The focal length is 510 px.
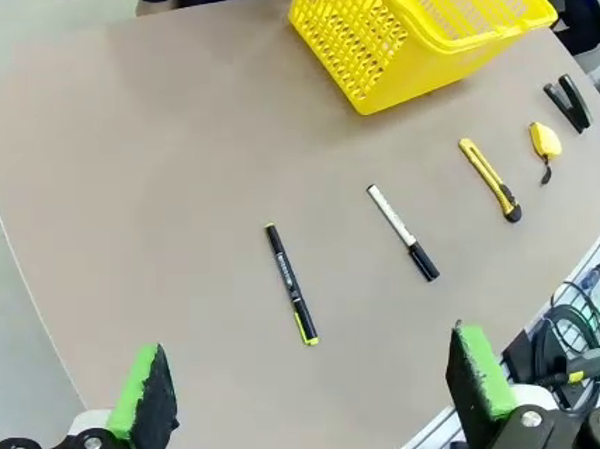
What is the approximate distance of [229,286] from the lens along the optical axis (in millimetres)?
499

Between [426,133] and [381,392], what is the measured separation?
37.0 centimetres

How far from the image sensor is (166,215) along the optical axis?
50.3cm

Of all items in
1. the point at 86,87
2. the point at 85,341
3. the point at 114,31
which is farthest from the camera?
the point at 114,31

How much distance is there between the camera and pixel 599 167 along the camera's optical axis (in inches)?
34.84

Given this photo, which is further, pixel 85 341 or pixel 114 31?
pixel 114 31

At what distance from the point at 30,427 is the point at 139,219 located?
0.960 meters

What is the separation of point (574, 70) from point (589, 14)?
1752 millimetres

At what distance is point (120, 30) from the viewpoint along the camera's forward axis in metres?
0.570

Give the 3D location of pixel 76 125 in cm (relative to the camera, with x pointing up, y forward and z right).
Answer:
(10.4, 50.0, -23.8)

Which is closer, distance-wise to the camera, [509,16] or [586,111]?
[509,16]

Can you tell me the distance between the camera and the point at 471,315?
60.6 centimetres

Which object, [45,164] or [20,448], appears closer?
[20,448]

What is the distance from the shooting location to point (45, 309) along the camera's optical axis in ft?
1.371

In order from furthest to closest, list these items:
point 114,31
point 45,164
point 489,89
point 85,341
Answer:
point 489,89, point 114,31, point 45,164, point 85,341

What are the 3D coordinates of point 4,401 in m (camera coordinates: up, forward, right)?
(-0.466, 1.091, -0.740)

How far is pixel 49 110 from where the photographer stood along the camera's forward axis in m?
0.493

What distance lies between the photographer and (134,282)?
0.462 meters

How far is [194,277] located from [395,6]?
13.61 inches

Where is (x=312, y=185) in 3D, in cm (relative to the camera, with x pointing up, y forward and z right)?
(4.5, 58.9, 1.5)

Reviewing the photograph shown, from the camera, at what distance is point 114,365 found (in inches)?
16.70

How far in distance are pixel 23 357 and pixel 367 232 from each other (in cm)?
103.0

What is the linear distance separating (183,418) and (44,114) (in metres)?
0.343
